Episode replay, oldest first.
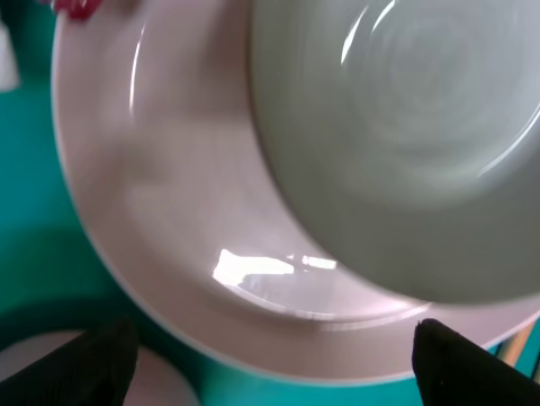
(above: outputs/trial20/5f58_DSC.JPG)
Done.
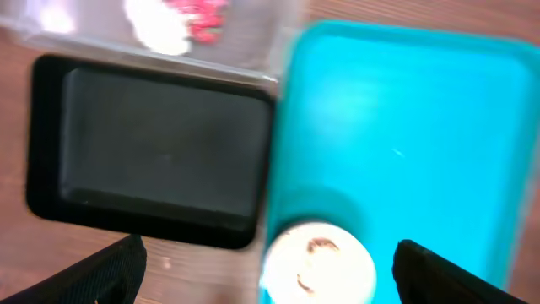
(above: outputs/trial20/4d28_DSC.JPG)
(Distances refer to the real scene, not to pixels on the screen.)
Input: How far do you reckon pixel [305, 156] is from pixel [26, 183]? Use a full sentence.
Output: In the real scene, pixel [305, 156] and pixel [26, 183] are separated by 32.6 cm, point to point.
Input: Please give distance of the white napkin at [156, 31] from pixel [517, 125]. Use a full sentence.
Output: The 3D distance between the white napkin at [156, 31] and pixel [517, 125] comes to 44.3 cm.
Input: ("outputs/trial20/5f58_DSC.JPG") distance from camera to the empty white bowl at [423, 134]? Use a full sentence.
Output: The distance from the camera to the empty white bowl at [423, 134] is 13.1 cm.
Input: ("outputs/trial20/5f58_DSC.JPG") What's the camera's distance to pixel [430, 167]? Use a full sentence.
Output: Measured from the camera, pixel [430, 167] is 13.4 cm away.
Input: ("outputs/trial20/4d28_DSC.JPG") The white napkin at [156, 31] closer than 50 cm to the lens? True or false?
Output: True.
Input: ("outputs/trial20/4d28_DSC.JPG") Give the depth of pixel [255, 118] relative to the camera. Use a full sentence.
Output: Pixel [255, 118] sits 33.0 cm from the camera.
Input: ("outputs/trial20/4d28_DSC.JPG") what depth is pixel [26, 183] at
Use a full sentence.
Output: Along the camera's viewing axis, pixel [26, 183] is 31.1 cm out.
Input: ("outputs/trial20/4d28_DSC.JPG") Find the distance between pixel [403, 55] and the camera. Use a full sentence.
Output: The range from the camera to pixel [403, 55] is 31.6 cm.
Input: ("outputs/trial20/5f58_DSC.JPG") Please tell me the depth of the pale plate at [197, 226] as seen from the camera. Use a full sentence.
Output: The distance from the camera to the pale plate at [197, 226] comes out to 14.0 cm.
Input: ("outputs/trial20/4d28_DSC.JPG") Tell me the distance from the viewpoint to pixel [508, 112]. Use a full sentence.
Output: The depth at pixel [508, 112] is 32.3 cm.
